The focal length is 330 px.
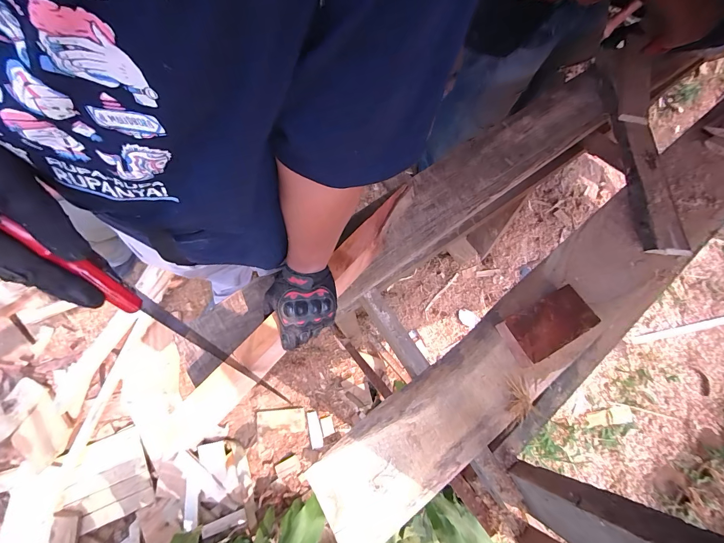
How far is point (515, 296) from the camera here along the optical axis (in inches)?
25.58

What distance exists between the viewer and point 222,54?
0.155 meters

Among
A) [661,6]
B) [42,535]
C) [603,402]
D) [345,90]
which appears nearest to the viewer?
[345,90]

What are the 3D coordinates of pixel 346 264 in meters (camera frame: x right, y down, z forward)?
(-0.028, -0.013, 0.581)

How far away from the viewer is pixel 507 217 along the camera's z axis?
45.25 inches

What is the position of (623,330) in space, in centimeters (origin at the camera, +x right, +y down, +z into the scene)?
(50.5, 11.3, 63.1)

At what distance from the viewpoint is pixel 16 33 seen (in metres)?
0.159

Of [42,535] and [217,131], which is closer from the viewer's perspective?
[217,131]

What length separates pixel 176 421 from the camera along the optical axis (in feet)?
3.722

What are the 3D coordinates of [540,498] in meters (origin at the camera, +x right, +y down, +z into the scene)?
(0.254, 0.324, 0.467)

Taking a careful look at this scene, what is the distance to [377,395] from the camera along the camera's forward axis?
4.244 feet

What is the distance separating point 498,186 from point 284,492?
1173mm

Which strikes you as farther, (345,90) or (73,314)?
(73,314)

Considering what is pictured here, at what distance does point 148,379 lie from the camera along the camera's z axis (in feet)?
3.805

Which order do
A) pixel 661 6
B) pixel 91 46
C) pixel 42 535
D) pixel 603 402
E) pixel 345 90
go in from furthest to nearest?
pixel 603 402 → pixel 42 535 → pixel 661 6 → pixel 345 90 → pixel 91 46

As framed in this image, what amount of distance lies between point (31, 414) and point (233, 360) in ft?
4.085

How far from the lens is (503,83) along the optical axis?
1.017 meters

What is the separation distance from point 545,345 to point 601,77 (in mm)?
788

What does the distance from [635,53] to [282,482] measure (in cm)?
166.4

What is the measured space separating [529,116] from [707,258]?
159.2cm

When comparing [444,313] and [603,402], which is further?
[603,402]

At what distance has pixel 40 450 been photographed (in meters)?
1.124

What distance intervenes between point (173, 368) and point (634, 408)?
2125 mm
